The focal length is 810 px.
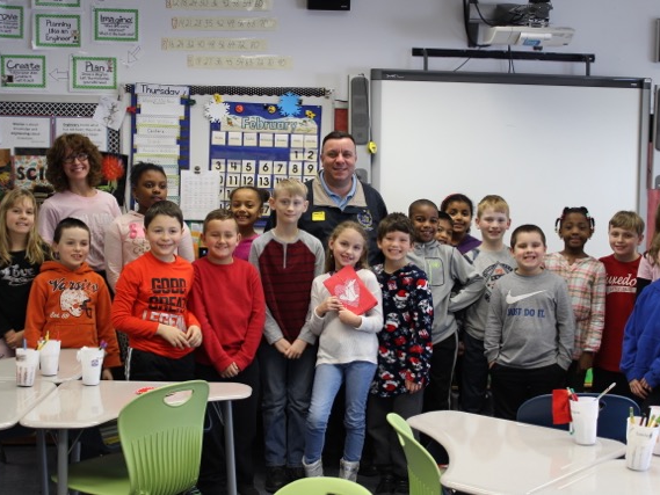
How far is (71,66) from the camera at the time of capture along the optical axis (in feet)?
17.4

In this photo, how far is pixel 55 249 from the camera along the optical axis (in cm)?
381

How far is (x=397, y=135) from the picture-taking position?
5428 millimetres

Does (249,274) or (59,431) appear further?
(249,274)

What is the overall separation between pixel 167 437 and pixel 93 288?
4.16 feet

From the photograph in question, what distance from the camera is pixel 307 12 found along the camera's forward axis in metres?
5.42

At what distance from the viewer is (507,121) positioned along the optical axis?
555cm

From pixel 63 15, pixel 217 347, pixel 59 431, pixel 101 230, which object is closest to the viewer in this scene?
pixel 59 431

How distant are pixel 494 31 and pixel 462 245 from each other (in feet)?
5.40

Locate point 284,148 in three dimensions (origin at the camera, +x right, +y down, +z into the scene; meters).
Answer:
(-0.30, -0.66, 5.40)

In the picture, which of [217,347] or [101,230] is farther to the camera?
[101,230]

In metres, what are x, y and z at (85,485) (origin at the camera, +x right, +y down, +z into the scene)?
(-0.83, 0.80, 2.73)

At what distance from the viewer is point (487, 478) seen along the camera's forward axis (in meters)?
2.20

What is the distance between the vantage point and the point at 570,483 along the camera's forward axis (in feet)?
7.08

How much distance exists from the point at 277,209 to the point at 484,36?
2.51 m

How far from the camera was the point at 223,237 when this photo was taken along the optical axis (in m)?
3.61

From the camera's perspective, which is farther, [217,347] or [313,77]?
[313,77]

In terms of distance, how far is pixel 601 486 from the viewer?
215 centimetres

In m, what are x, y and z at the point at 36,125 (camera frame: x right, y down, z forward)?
(-1.90, -0.79, 5.26)

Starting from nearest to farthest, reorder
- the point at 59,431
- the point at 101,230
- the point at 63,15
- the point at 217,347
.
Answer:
the point at 59,431, the point at 217,347, the point at 101,230, the point at 63,15

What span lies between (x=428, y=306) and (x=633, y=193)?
2631 mm

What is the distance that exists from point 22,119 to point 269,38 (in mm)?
1695

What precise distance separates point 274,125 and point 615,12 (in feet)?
8.35
